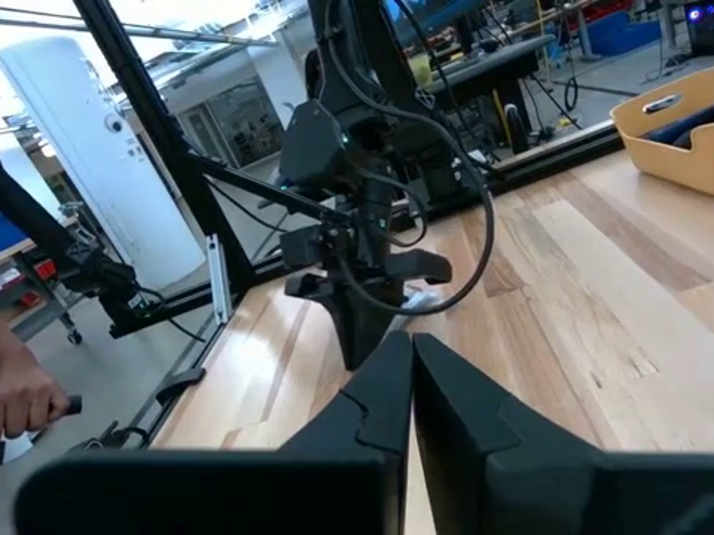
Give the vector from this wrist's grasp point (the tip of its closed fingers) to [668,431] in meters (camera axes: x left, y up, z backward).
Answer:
(-0.163, -0.073, -0.158)

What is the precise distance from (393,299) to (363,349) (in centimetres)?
5.5

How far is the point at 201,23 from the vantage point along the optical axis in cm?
490.7

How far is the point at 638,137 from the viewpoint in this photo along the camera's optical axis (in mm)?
558

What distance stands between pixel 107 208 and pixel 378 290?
13.206 feet

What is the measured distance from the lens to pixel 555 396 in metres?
0.326

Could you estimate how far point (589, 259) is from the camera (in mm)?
461

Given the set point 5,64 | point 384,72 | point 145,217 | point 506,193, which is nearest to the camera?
point 384,72

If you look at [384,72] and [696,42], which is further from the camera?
[696,42]

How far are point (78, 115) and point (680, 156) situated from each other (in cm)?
420.3

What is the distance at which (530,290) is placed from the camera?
45.7cm

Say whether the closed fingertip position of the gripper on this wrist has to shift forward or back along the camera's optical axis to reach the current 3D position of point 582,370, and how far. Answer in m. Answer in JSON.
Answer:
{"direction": "forward", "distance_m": 0.228}

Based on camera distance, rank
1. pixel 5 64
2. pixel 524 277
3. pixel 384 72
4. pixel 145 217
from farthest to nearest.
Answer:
pixel 145 217
pixel 5 64
pixel 384 72
pixel 524 277

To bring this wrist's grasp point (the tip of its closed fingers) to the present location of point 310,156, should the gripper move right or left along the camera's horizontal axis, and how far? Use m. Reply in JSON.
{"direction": "left", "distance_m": 0.052}

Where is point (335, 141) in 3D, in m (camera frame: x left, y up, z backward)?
(0.018, 0.104, -0.400)

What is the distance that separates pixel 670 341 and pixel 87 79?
4.390 meters

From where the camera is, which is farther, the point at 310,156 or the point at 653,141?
the point at 653,141

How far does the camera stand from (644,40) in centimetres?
526.4

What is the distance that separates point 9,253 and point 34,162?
117.2 cm

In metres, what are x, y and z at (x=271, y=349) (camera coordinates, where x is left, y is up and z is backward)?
(0.102, -0.098, -0.577)

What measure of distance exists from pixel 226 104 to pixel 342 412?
5.491 m

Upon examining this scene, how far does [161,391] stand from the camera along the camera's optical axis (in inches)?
22.93

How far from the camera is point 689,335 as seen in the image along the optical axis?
1.063 ft

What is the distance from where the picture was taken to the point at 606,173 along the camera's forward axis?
0.638 meters

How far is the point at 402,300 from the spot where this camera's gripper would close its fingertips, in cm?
35.8

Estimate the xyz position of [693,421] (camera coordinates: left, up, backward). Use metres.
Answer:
(-0.190, -0.087, -0.266)

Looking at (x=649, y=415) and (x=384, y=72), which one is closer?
(x=649, y=415)
